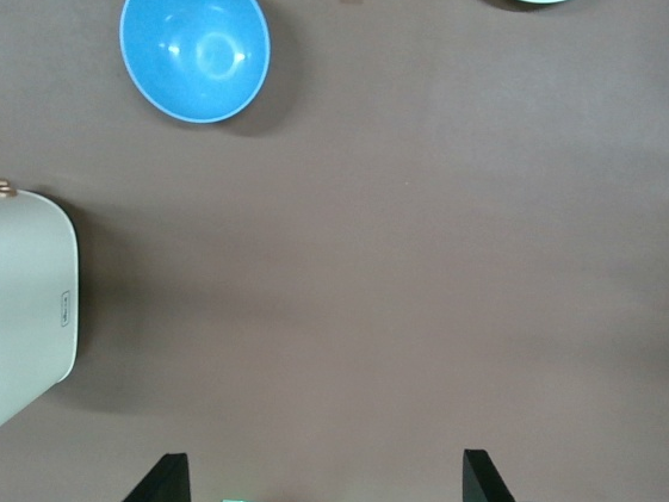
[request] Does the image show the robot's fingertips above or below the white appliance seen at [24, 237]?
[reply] below
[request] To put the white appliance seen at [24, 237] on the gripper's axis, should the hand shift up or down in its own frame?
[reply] up
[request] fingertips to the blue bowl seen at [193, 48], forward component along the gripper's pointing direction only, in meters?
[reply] 0.319 meters
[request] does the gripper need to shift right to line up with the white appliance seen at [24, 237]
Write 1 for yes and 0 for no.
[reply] 0
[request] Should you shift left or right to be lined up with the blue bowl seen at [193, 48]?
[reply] left
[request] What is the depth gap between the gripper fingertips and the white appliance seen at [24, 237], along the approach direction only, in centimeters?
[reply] 28.0 centimeters
